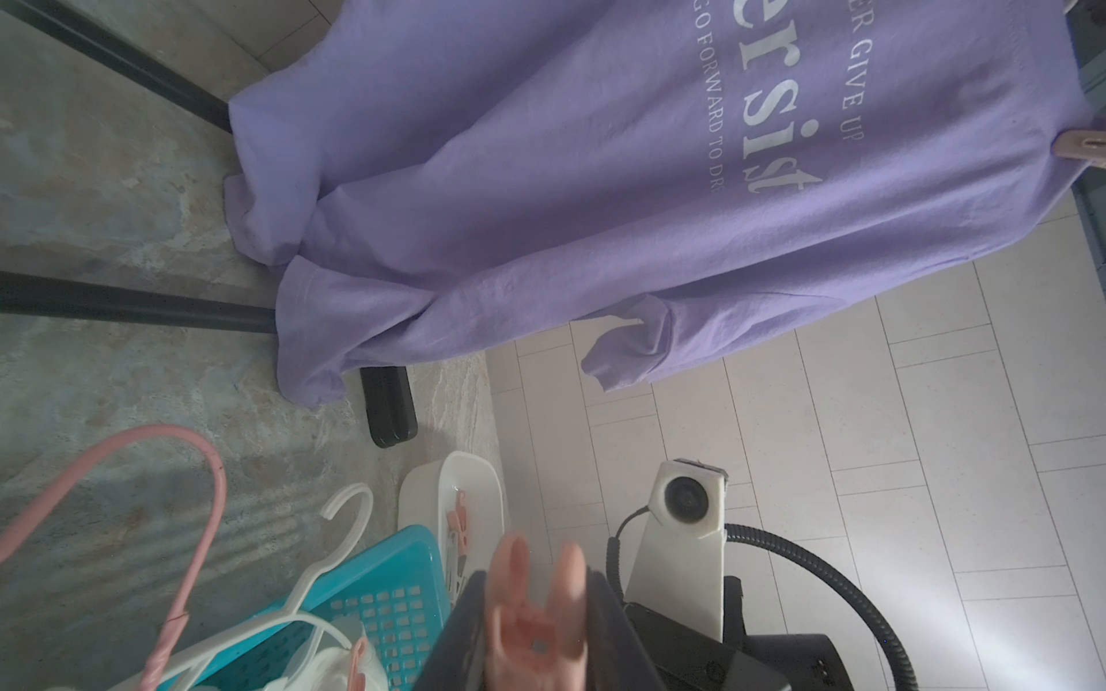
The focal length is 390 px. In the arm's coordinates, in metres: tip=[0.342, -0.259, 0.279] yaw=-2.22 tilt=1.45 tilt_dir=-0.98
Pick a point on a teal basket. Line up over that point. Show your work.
Teal basket: at (386, 586)
Spot straight below the gripper: (174, 626)
Offset right in the image ≈ 0.180 m
Offset up in the image ≈ 0.062 m
Image right, in the arm's axes = (cos(yaw), sin(yaw)) = (cos(-2.22), sin(-2.22)) = (-0.605, -0.797)
Image up, in the arm's axes = (-sin(yaw), cos(yaw)) = (0.797, -0.605)
Move = offset right × image right + offset up × image up = 0.180 × (-0.605, -0.797) + 0.062 × (0.797, -0.605) = (-0.059, -0.181) m
Target = tip + move = (0.342, -0.259) + (-0.059, -0.181) = (0.283, -0.440) m
Distance to move = √((-0.059)² + (-0.181)²) = 0.190 m
Lined up before moving (within 0.02 m)? 0.190 ≥ 0.02, so no
